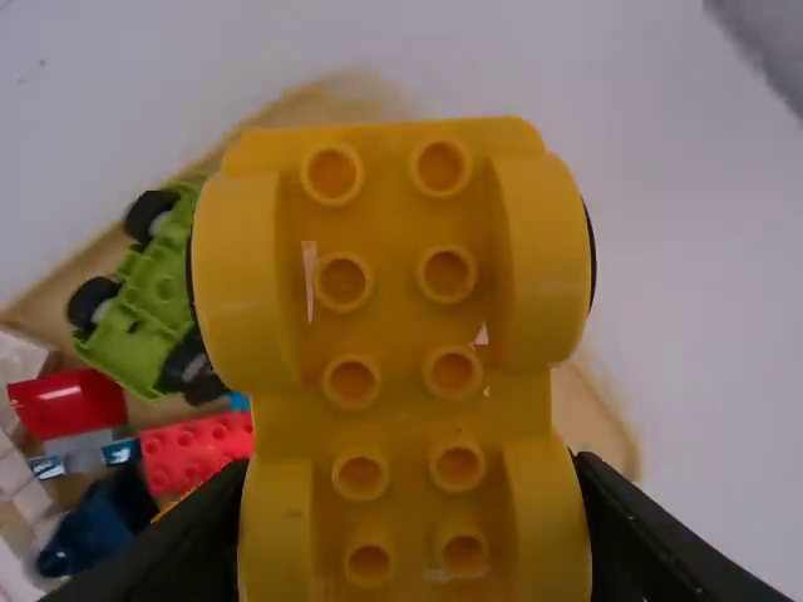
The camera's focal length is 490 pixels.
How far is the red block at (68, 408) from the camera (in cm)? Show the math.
Physical size ≈ 3.0 cm
Endpoints: (60, 371), (74, 434)
Size in the image = √((74 − 60)² + (434 − 371)²) = 65 px
Depth = focal length × physical size / size in the image = 490 × 3.0 / 65 = 22.6 cm
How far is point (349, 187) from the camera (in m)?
0.073
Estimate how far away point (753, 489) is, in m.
0.253
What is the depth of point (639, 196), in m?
0.259
